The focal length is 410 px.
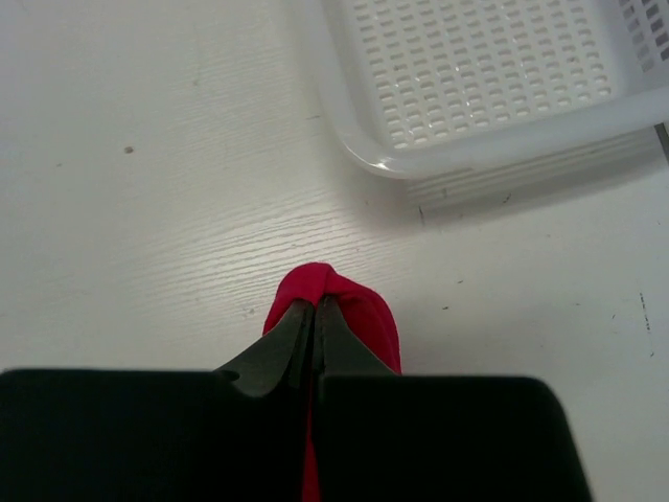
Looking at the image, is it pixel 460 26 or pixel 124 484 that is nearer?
pixel 124 484

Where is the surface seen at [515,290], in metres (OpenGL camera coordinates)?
(0.131, -0.024, -0.295)

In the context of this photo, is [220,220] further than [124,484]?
Yes

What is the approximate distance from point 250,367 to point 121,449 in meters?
0.05

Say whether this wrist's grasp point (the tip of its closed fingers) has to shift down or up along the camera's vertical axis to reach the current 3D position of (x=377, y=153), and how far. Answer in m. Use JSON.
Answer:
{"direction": "up", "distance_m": 0.068}

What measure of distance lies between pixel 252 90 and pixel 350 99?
0.453 ft

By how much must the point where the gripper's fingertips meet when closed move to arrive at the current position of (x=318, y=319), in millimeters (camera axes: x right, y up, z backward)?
(2, -1, 35)

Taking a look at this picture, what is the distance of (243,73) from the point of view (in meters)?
0.32

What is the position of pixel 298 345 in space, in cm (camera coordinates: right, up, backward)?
(-0.8, -2.0, -9.4)

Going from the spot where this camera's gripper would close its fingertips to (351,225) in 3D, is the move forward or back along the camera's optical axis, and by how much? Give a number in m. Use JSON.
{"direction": "forward", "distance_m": 0.153}

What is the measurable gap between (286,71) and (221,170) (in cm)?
9.3

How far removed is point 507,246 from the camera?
0.30 metres

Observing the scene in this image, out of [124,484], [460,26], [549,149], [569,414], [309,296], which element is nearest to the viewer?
[124,484]

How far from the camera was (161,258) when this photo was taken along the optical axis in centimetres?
30.4

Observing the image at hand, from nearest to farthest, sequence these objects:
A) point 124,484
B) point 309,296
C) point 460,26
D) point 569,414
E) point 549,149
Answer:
1. point 124,484
2. point 309,296
3. point 549,149
4. point 569,414
5. point 460,26

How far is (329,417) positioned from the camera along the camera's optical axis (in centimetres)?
3.2

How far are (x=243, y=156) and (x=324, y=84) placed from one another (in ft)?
0.40

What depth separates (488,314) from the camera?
0.29 metres

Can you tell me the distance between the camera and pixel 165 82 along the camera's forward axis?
1.040 feet

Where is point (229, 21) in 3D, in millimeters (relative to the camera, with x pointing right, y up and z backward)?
(-83, 186, -320)

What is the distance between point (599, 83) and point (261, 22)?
26.3 centimetres

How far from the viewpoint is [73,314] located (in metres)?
0.30

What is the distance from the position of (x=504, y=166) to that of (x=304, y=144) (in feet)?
0.49

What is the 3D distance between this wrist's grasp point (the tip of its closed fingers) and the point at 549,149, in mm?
143

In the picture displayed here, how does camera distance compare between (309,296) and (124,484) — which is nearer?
(124,484)

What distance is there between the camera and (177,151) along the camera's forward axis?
1.022 ft

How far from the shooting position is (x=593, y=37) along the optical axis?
30.8 centimetres
